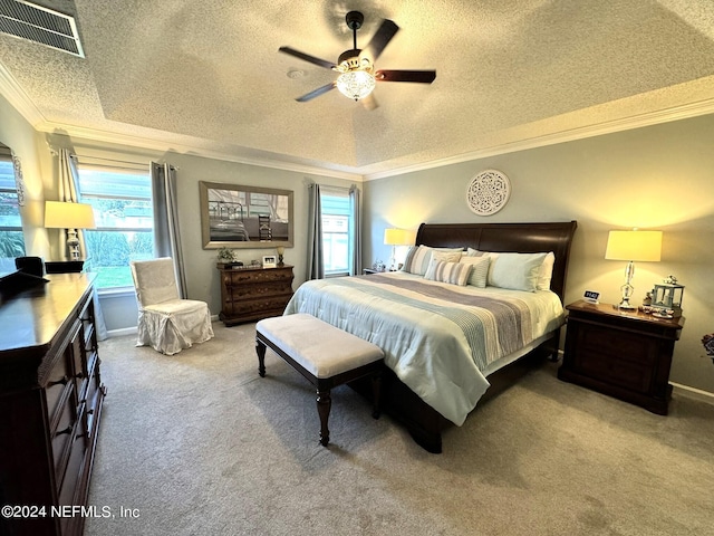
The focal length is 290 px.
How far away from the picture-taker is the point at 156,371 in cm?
288

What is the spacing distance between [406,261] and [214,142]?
2.99m

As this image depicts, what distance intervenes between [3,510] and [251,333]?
3119 mm

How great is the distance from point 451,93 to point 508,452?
3136mm

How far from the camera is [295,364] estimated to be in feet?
7.20

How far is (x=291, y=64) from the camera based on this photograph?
2.65 m

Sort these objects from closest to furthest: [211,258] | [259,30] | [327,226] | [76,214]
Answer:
[259,30] → [76,214] → [211,258] → [327,226]

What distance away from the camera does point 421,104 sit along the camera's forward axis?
323 cm

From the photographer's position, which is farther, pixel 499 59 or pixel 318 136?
pixel 318 136

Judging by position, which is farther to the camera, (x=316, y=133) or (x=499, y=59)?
(x=316, y=133)

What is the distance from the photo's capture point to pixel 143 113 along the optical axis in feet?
9.80

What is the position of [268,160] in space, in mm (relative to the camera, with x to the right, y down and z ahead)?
(-1399, -1699, 4637)

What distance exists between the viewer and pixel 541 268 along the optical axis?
3.12 metres

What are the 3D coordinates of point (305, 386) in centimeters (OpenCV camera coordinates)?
(-47, 107, 263)

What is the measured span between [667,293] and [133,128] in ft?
18.8

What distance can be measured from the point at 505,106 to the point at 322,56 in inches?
71.9

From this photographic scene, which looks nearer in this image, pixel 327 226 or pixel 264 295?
pixel 264 295

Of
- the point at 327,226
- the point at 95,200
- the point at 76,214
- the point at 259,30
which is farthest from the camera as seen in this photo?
the point at 327,226

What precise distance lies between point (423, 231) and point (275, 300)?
2.61 meters

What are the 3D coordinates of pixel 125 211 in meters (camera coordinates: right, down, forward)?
(-3.00, -0.73, 3.81)

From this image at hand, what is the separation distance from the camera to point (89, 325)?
2.10 meters

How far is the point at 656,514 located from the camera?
151 centimetres

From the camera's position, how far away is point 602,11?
1.94 meters
